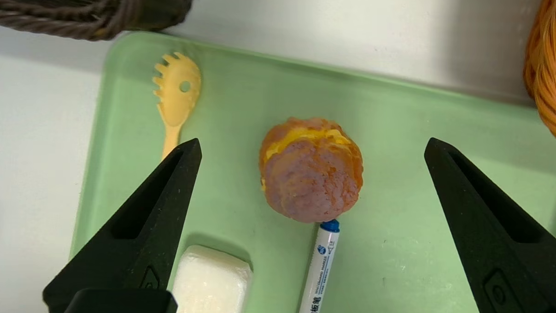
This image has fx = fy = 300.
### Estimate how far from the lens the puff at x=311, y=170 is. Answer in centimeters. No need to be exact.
Looks like 18 cm.

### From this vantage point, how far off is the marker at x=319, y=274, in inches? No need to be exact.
It's roughly 9 in from the lens.

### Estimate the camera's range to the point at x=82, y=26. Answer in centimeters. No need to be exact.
Around 17 cm.

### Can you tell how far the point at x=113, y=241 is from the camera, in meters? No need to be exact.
The point at x=113, y=241 sits about 0.08 m away.

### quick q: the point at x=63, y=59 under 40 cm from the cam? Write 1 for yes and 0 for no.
1

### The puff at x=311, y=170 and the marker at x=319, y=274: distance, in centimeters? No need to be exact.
roughly 9 cm

